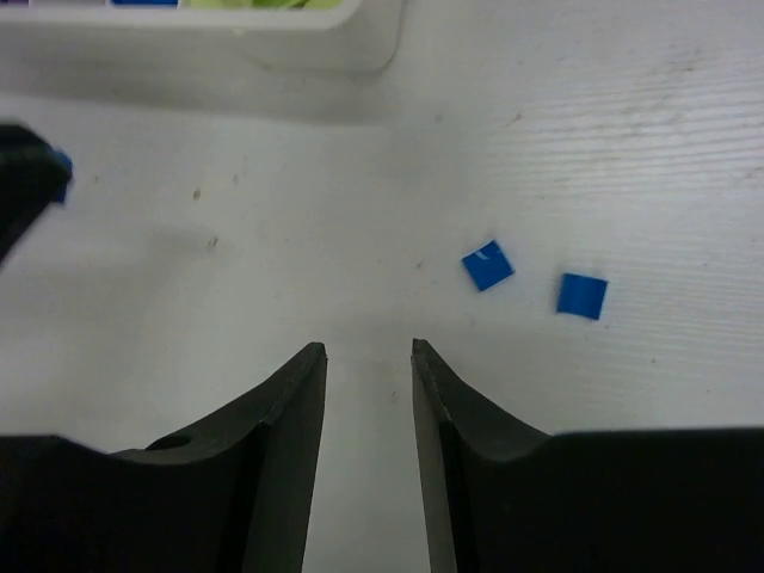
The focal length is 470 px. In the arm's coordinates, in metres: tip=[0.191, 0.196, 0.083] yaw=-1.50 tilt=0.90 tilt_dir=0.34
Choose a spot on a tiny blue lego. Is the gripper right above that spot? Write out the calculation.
Tiny blue lego: at (486, 265)
Spot straight below the gripper: (418, 331)
Gap right in the picture ≈ 0.031 m
Gap up in the picture ≈ 0.028 m
Picture right, in the arm's axes = (cos(yaw), sin(yaw)) = (cos(-1.50), sin(-1.50)) = (0.071, -0.997)
Picture up, in the arm's axes = (-sin(yaw), cos(yaw)) = (0.997, 0.071)
Move = gap right × picture right + gap up × picture up = 0.031 × (0.071, -0.997) + 0.028 × (0.997, 0.071) = (0.030, -0.029) m
Target = tip + move = (0.191, 0.196) + (0.030, -0.029) = (0.221, 0.167) m
Length of the move = √(0.030² + (-0.029)²) = 0.042 m
Lined up (within 0.02 m)? 0.042 ≥ 0.02, so no
